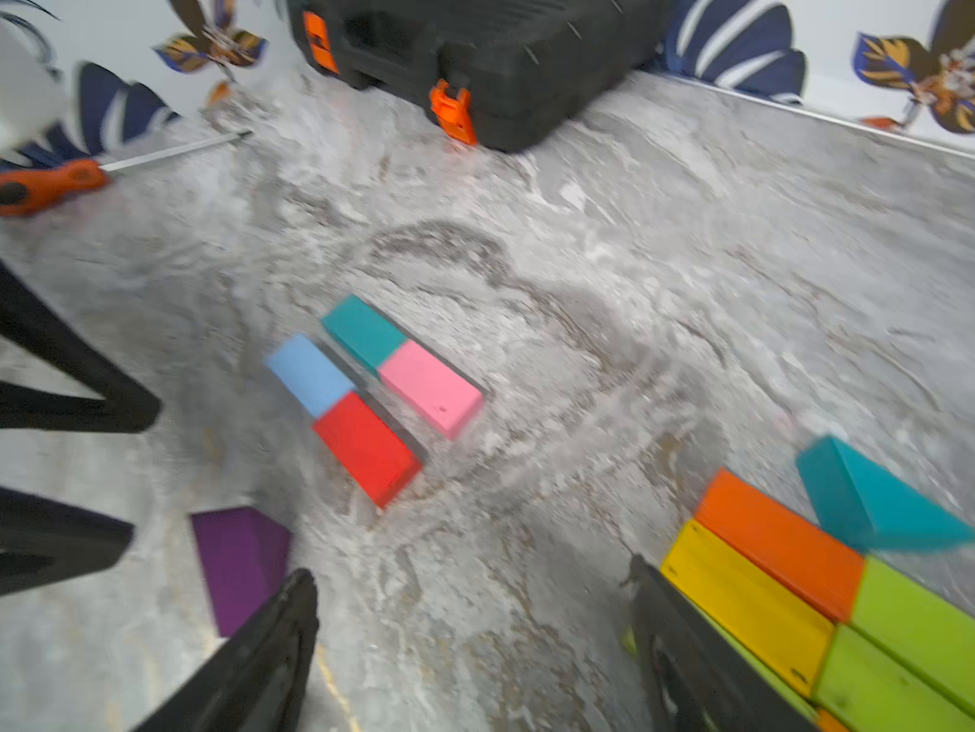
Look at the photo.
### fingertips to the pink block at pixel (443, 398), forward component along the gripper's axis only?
13.6 cm.

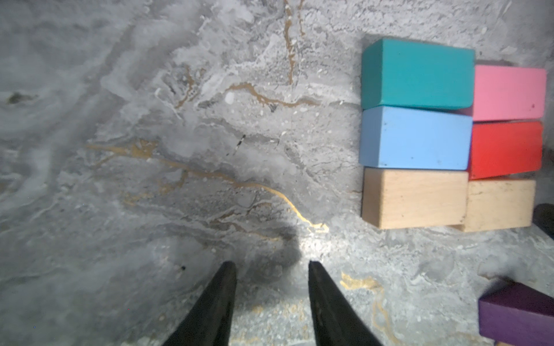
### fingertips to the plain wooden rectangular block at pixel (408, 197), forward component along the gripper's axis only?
2.0 cm.

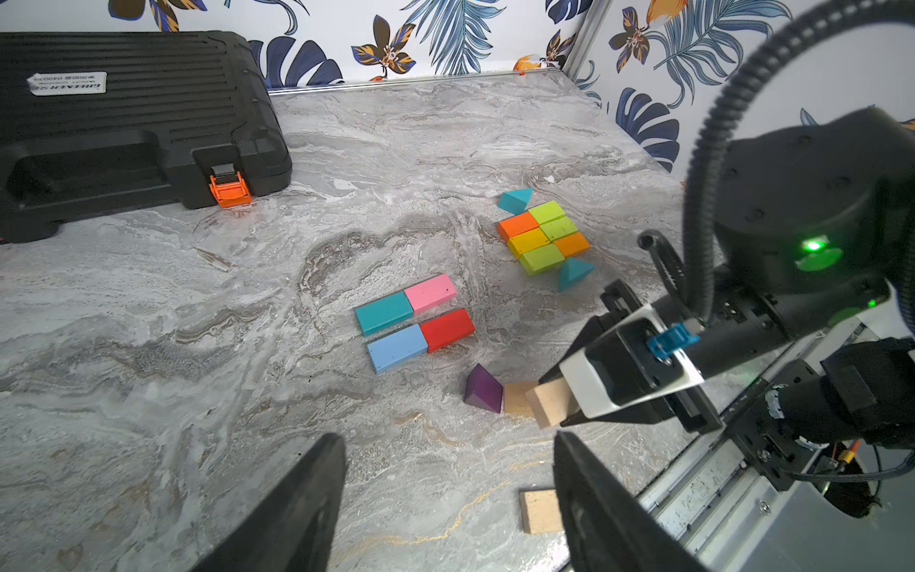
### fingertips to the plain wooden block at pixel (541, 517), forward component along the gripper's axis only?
10.5 cm.

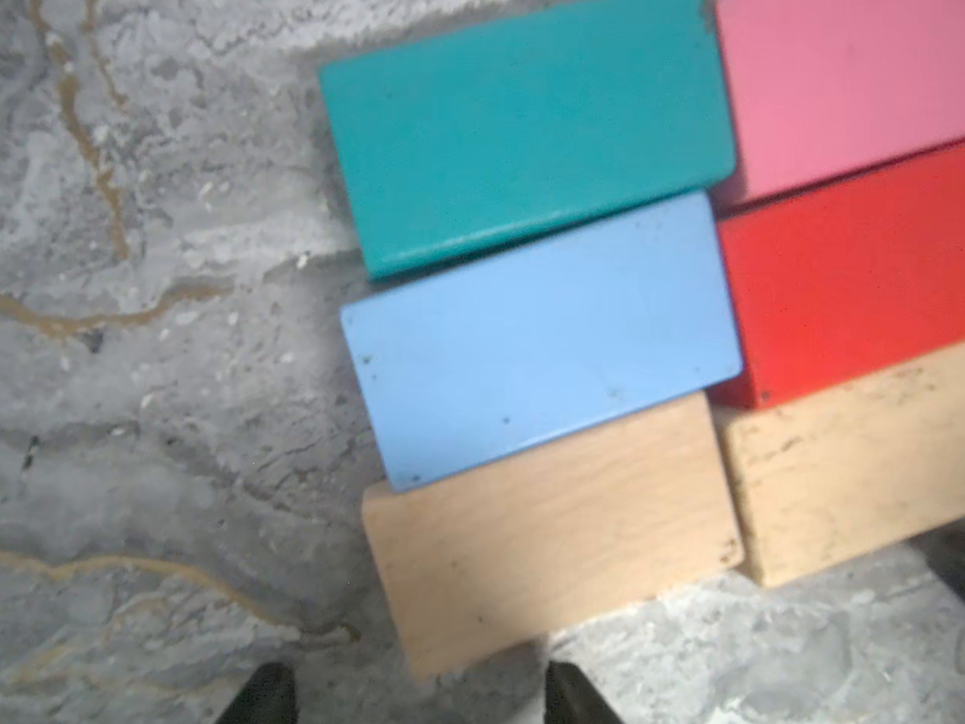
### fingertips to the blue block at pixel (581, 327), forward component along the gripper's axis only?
1.4 cm.

